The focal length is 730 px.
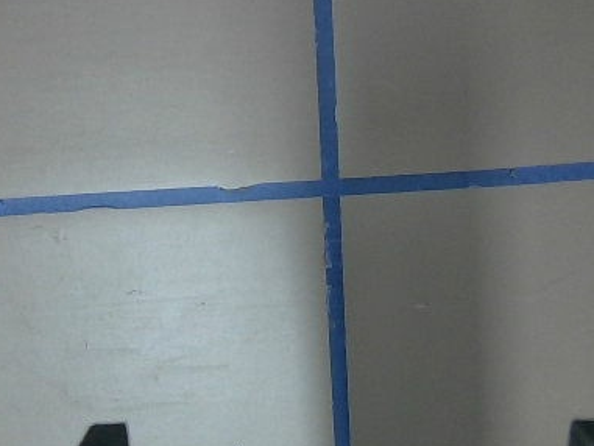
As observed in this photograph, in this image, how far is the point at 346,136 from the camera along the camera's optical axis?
1.332 feet

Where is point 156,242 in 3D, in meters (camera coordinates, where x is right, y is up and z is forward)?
(-0.081, -0.011, 0.420)

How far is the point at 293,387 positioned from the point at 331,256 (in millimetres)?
85

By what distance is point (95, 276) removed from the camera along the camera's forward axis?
0.425m

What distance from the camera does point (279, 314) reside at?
42.8 centimetres

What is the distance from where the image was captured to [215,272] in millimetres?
424

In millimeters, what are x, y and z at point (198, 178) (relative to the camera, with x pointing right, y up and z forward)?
(-55, 25, 412)

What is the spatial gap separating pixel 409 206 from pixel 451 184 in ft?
0.086

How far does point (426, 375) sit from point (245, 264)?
0.128 metres

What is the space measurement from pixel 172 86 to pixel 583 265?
25.4 centimetres

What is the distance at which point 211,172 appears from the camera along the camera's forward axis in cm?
41.1

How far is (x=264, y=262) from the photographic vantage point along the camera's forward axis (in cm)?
42.2

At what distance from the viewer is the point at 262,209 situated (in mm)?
415

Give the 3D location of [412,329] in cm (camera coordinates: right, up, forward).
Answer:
(6.8, -6.3, 42.9)

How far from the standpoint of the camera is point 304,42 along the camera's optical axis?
1.299ft

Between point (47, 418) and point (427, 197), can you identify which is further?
point (47, 418)

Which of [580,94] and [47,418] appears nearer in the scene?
[580,94]

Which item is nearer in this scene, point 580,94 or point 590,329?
point 580,94

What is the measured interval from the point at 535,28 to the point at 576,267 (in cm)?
13.6

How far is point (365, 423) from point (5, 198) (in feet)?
0.821

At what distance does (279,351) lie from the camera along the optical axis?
433mm
